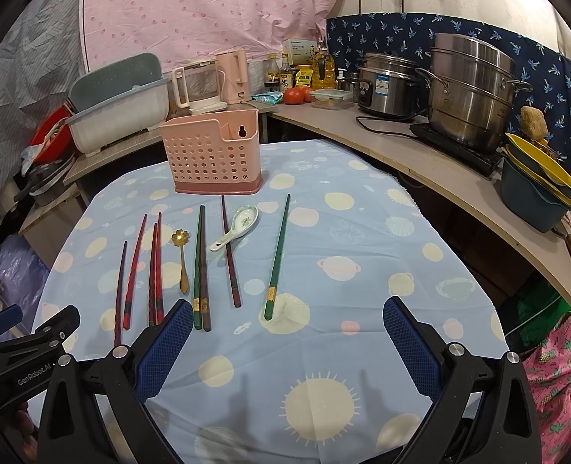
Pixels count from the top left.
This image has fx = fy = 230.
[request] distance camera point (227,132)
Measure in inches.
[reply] About 15.7 inches.
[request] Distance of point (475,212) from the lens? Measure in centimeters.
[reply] About 33.4 centimeters.
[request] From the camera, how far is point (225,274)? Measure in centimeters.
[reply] About 28.2 centimeters.
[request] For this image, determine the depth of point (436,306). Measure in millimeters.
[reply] About 229 millimeters.
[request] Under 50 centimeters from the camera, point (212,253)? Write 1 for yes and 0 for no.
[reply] 1
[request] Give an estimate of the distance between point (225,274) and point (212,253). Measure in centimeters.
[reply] About 4.5 centimeters.
